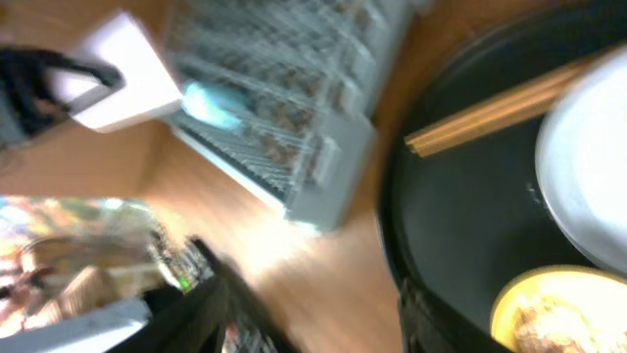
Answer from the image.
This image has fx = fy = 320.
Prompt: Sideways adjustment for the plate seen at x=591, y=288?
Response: 8.5 in to the right.

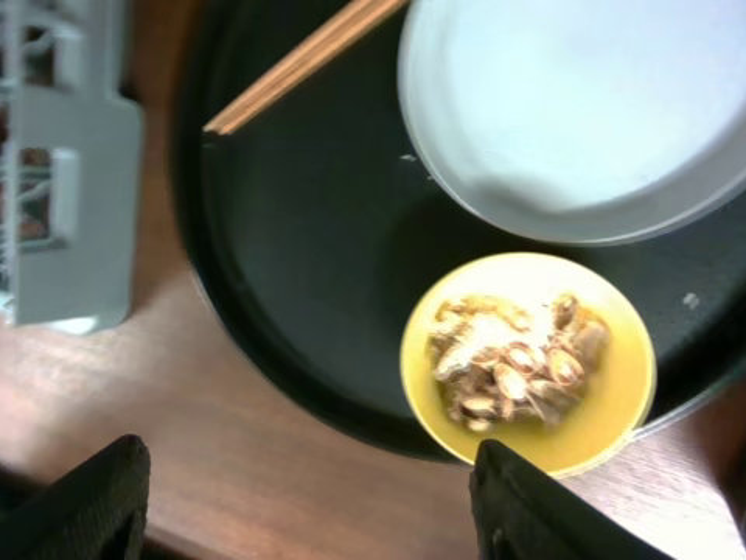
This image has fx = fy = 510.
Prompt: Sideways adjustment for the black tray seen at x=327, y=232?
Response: 0.5 in to the right.

